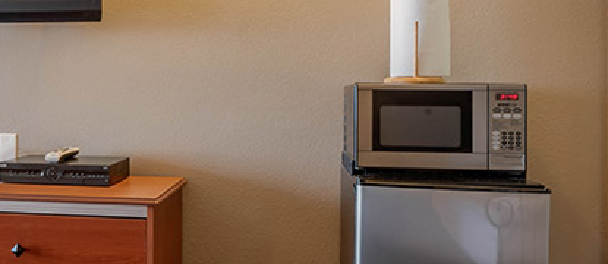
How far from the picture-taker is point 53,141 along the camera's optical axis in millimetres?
2277

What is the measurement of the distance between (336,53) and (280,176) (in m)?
0.47

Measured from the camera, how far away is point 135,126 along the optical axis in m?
2.29

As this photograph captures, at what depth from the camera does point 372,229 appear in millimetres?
1799

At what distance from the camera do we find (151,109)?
229cm

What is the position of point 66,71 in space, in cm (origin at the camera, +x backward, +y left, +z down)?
(-227, 89, -23)

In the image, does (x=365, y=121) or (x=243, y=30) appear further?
(x=243, y=30)

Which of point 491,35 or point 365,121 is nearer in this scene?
point 365,121

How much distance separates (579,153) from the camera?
7.74 feet

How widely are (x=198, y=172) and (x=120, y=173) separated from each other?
0.34 meters

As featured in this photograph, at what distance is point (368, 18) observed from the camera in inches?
90.4

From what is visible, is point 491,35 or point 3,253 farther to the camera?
point 491,35

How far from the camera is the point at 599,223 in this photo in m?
2.38

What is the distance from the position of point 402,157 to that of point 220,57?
29.2 inches

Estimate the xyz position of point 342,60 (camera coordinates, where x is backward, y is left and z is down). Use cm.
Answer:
(-230, -12, -25)

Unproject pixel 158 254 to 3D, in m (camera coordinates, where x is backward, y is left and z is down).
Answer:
(-1.88, 0.43, 0.37)

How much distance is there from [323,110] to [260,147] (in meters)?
0.25

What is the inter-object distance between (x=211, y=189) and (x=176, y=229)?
209 millimetres

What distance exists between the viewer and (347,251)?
2098 mm

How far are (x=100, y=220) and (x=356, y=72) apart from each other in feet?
3.37

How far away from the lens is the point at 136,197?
177cm
